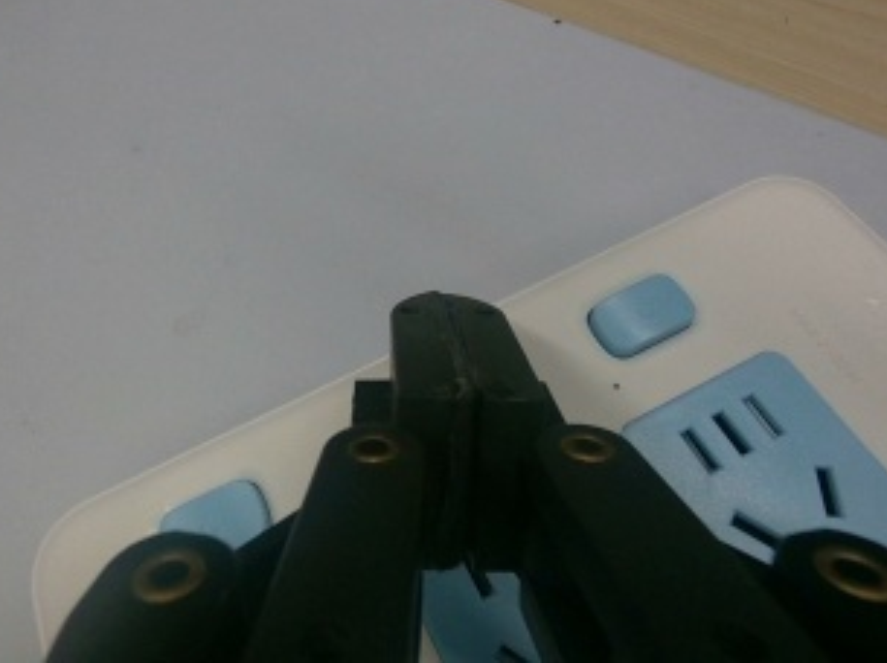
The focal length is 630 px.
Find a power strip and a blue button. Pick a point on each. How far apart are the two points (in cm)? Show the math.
Power strip: at (786, 283), depth ≈ 11.6 cm
Blue button: at (641, 312), depth ≈ 11.4 cm
Gap in the image plane ≈ 2.9 cm
Depth gap = 11.6 − 11.4 = 0.2 cm
Total distance = √(gap in the image plane² + depth gap²) = √(2.9² + 0.2²) = 2.9 cm
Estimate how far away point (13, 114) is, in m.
0.202
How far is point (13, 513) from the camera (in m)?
0.139
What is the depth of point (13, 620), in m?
0.129
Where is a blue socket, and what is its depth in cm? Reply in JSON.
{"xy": [775, 469], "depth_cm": 10.1}
